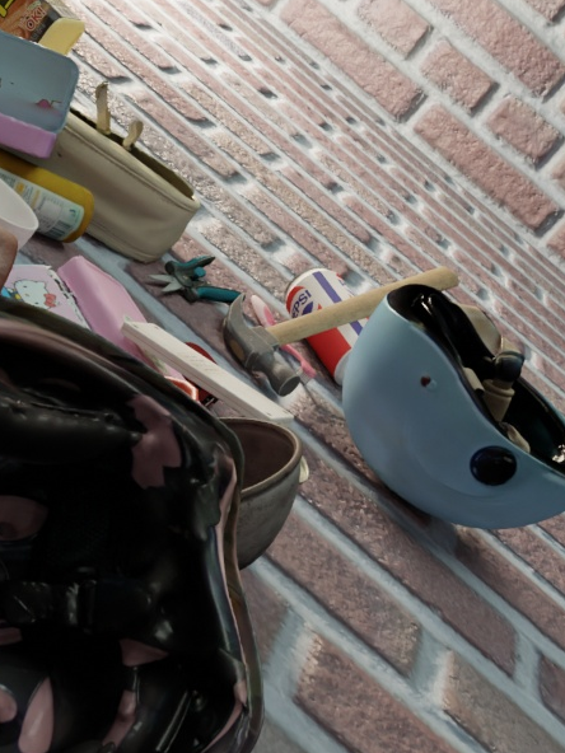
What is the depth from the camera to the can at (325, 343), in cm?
125.7
